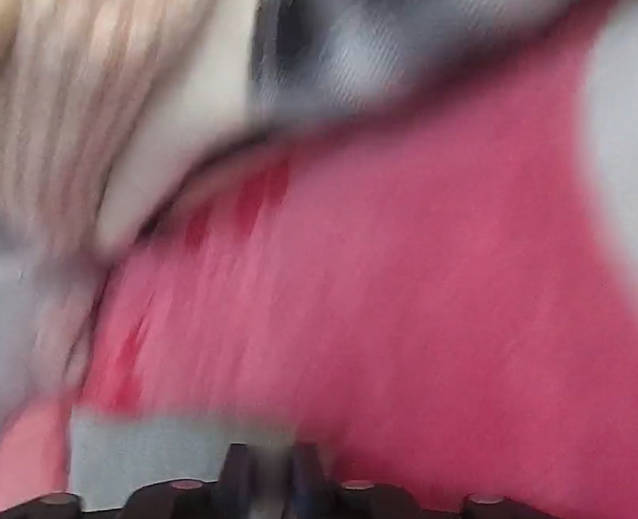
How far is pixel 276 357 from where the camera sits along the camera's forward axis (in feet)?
0.74

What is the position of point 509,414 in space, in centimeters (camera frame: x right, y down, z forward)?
(4.1, 3.2, 11.7)

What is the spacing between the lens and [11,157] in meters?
0.24

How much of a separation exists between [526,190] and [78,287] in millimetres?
454

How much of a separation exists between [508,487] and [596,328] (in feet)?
0.12

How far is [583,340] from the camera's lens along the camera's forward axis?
0.11 metres

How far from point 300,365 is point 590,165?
0.12 meters

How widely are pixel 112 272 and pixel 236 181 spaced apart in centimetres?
26.1

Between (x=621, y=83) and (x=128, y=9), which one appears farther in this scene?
(x=128, y=9)

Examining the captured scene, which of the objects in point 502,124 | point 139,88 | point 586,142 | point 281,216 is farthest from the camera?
point 281,216

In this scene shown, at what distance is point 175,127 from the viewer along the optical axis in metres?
0.22

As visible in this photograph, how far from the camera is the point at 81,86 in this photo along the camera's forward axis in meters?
0.18

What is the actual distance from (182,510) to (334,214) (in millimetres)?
148

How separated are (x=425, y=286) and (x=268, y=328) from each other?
0.10m

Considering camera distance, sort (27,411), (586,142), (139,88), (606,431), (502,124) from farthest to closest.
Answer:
1. (27,411)
2. (139,88)
3. (502,124)
4. (586,142)
5. (606,431)

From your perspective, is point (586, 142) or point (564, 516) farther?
point (586, 142)

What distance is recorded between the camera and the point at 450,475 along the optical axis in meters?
0.13

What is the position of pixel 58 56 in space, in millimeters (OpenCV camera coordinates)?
(-81, -67, 167)

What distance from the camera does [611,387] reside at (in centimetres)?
9.8

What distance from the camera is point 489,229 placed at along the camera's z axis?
14.3cm

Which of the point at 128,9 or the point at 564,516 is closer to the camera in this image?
the point at 564,516

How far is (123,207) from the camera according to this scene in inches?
12.44

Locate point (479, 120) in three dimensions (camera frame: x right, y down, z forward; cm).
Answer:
(4.5, -3.9, 15.7)
